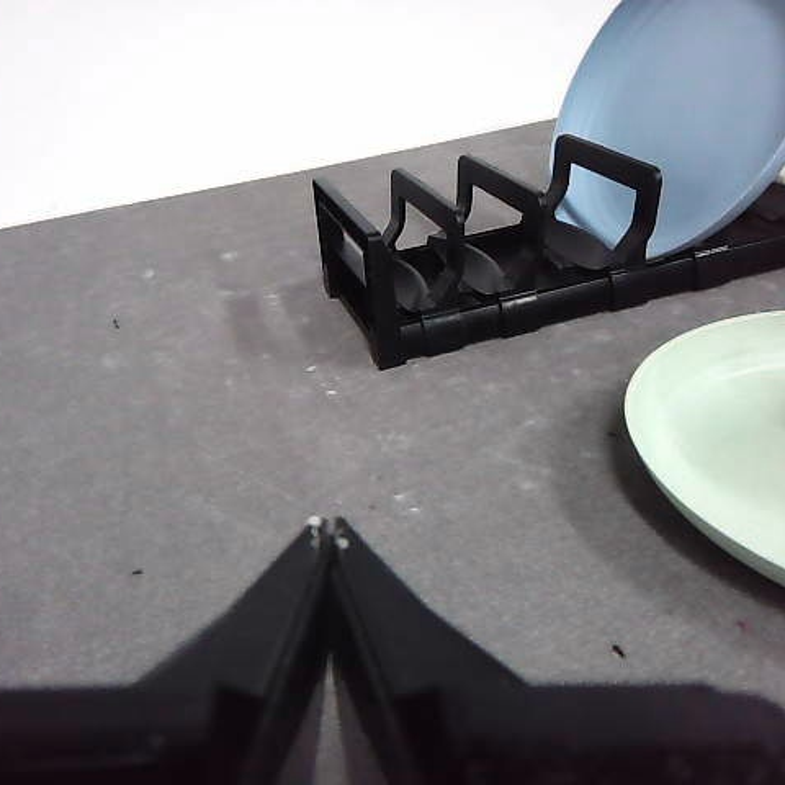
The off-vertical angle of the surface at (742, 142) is 27°.
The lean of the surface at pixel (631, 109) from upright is 31°.
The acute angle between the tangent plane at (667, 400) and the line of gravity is 46°.
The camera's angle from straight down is 57°.
